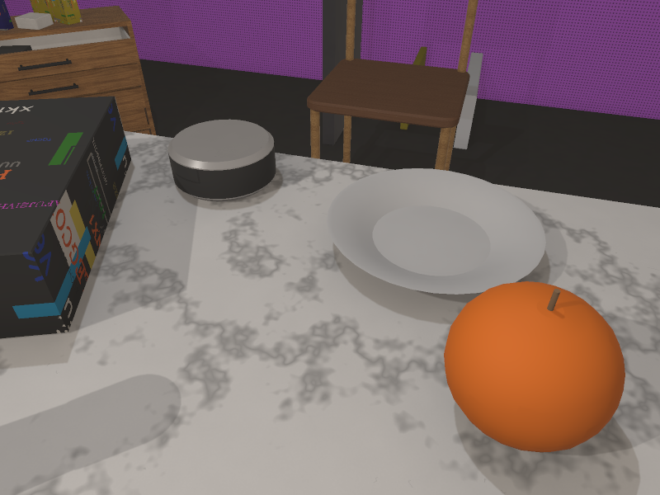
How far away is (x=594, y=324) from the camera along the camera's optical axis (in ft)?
0.677

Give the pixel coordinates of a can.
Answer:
(223, 159)

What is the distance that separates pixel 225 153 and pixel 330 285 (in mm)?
142

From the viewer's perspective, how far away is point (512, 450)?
9.20 inches

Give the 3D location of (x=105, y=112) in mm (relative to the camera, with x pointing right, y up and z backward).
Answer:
(-173, 104, -388)

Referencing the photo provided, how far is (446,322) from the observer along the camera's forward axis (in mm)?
298

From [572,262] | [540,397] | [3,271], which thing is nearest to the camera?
[540,397]

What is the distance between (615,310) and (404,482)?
0.579ft

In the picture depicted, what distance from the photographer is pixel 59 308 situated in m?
0.279

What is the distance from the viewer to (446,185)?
395 mm

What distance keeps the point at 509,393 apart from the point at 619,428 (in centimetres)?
8.8

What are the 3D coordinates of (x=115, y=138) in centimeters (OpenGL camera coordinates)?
(-17.4, 8.9, -40.8)

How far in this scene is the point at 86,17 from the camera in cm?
189.2

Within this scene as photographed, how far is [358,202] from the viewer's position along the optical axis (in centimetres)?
37.5

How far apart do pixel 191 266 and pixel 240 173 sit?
88 millimetres

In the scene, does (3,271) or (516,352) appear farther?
(3,271)

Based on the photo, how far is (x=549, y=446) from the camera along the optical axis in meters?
0.205
